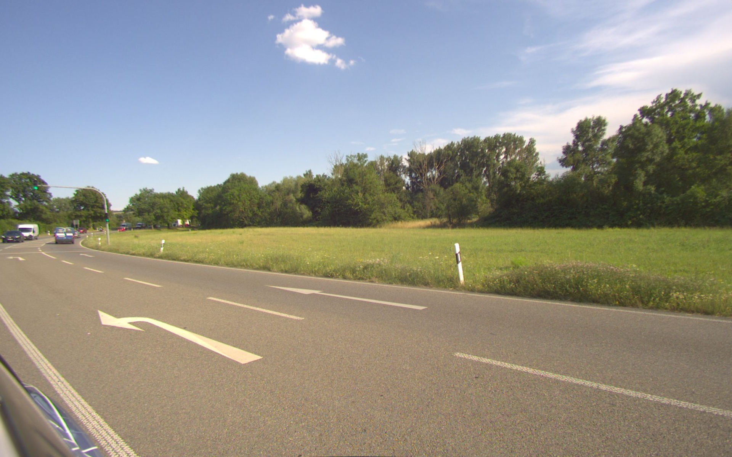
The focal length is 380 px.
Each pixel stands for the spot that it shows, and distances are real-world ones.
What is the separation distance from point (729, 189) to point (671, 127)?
55.3 feet

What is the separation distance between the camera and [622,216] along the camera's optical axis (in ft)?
115

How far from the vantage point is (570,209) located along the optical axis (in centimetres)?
3851

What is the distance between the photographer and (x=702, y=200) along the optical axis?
30.2 metres

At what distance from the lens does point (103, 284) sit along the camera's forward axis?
11332 mm

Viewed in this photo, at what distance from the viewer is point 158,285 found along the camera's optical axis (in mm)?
10719

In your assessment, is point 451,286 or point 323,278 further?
point 323,278

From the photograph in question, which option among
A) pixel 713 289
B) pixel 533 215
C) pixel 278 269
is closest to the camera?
pixel 713 289

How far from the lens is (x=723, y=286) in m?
6.77

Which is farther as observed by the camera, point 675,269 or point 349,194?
point 349,194

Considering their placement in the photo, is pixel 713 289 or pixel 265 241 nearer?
pixel 713 289

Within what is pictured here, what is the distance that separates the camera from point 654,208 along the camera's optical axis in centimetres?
3297

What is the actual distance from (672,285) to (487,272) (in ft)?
14.3

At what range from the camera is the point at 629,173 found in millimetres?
35147

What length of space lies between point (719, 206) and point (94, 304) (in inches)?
1581

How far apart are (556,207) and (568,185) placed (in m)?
2.42

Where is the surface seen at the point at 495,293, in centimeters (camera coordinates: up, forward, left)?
(-138, 819, -290)

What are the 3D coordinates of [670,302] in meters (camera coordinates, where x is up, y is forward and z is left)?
(-1.26, 6.48, -5.29)

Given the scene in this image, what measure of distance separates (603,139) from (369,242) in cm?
3308

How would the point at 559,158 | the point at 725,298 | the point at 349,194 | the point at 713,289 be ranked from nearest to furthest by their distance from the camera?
1. the point at 725,298
2. the point at 713,289
3. the point at 559,158
4. the point at 349,194

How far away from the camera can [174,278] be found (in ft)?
40.6

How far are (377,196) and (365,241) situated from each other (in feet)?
123

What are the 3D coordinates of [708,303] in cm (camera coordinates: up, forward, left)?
(-121, 618, -565)
